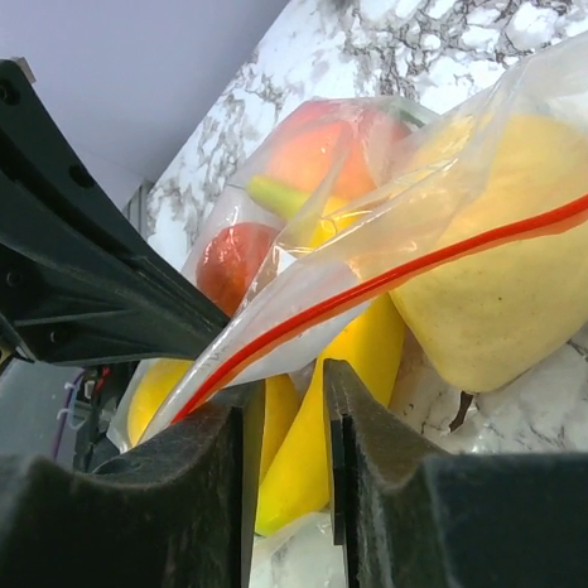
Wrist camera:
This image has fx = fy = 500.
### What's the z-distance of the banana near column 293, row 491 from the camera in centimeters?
Its depth is about 19.7 cm.

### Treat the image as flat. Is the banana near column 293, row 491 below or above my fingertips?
The banana near column 293, row 491 appears below the fingertips in the image.

